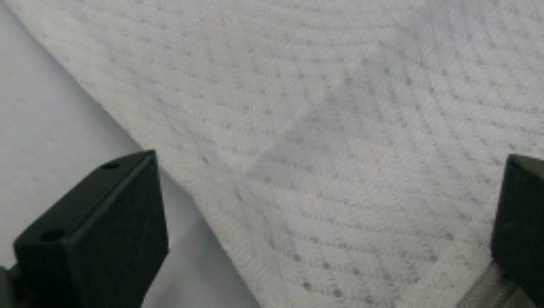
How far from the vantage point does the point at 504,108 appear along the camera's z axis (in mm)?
132

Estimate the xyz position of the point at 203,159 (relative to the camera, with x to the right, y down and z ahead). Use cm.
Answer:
(-1.9, 0.2, 12.9)

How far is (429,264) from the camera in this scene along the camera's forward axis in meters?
0.112

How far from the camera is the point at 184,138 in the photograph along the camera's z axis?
13.3 cm

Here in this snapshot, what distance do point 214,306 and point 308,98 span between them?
6.3cm

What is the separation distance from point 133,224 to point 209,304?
0.036m

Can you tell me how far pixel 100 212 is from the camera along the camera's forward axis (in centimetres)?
7.7

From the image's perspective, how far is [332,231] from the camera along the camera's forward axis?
0.117 meters

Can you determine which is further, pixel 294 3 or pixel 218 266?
pixel 294 3

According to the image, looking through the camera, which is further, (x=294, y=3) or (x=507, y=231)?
(x=294, y=3)

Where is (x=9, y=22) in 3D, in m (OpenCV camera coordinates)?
(-0.084, -0.042, 0.155)

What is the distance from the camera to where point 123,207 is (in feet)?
0.276

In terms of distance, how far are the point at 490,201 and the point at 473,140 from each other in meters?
0.019

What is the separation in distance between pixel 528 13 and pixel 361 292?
0.344 ft

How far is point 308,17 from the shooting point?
0.146 metres

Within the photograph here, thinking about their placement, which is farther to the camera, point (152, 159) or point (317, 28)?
point (317, 28)

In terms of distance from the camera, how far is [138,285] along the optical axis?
88 mm

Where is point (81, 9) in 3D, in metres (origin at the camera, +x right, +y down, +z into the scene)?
(-0.061, -0.046, 0.155)

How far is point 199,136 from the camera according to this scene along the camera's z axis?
0.132 meters

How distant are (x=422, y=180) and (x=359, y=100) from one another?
29 mm
